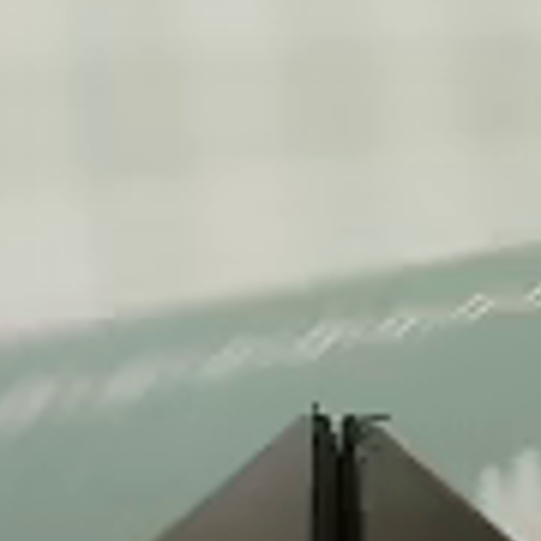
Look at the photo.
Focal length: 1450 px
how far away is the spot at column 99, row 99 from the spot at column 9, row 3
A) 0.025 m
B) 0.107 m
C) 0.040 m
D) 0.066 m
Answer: C) 0.040 m
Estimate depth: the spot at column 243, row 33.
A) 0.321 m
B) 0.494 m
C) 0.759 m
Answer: B) 0.494 m
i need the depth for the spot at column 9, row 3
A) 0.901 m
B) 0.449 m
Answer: B) 0.449 m
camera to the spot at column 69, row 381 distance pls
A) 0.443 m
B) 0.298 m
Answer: A) 0.443 m
